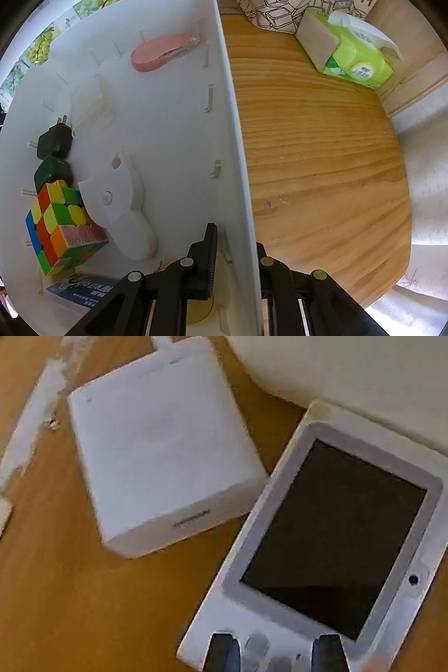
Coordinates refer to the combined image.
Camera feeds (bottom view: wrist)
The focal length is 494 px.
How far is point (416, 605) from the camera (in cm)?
13.3
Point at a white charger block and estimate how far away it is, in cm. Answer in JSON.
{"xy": [163, 447], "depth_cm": 14.5}
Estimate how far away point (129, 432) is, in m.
0.147
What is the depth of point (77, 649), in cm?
16.4
